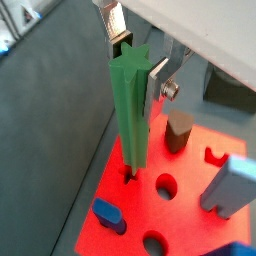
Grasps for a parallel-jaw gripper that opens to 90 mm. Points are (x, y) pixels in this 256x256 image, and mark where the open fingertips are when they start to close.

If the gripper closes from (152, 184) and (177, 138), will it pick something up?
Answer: No

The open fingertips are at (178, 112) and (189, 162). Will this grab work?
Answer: Yes

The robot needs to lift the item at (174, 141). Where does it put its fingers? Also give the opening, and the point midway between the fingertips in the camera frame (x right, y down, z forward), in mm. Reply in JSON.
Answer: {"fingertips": [[159, 129], [193, 144]], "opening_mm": 62, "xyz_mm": [91, 10, 280]}

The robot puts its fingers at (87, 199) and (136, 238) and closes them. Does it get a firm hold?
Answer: Yes

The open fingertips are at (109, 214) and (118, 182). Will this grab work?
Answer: No

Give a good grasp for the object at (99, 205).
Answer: [[104, 236], [115, 201]]

